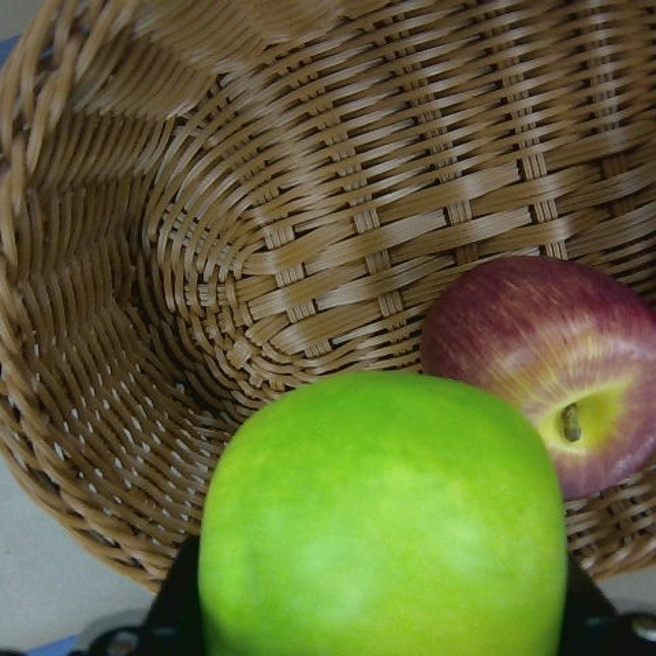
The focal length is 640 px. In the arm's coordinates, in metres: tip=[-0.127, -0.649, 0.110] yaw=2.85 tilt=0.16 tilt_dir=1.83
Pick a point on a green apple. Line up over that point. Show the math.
Green apple: pixel (384, 513)
Where the gripper would land: (326, 408)
Offset right in the picture: about -0.003 m
Offset up in the picture: about 0.038 m, ignoring height (the point only appears below the landing spot because of the viewpoint)
Picture right, in the arm's axes = (cos(yaw), sin(yaw)) = (cos(2.85), sin(2.85)) = (-0.958, 0.287)
Picture up, in the arm's axes = (-sin(yaw), cos(yaw)) = (-0.287, -0.958)
Move = offset right * picture right + offset up * picture up = -0.003 * (-0.958, 0.287) + 0.038 * (-0.287, -0.958) = (-0.008, -0.037) m
Target = tip + move = (-0.127, -0.649) + (-0.008, -0.037) = (-0.135, -0.686) m
Length of the move = sqrt((-0.008)^2 + (-0.037)^2) = 0.038 m
Lined up before the move (within 0.02 m)? 0.038 >= 0.02, so no
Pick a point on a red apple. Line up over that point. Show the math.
Red apple: pixel (541, 331)
Where the gripper would land: (326, 408)
Offset right in the picture: about 0.061 m
Offset up in the picture: about 0.045 m
Picture right, in the arm's axes = (cos(yaw), sin(yaw)) = (cos(2.85), sin(2.85)) = (-0.958, 0.287)
Picture up, in the arm's axes = (-sin(yaw), cos(yaw)) = (-0.287, -0.958)
Move = offset right * picture right + offset up * picture up = 0.061 * (-0.958, 0.287) + 0.045 * (-0.287, -0.958) = (-0.071, -0.026) m
Target = tip + move = (-0.127, -0.649) + (-0.071, -0.026) = (-0.198, -0.675) m
Length of the move = sqrt((-0.071)^2 + (-0.026)^2) = 0.076 m
Lined up before the move (within 0.02 m)? 0.076 >= 0.02, so no
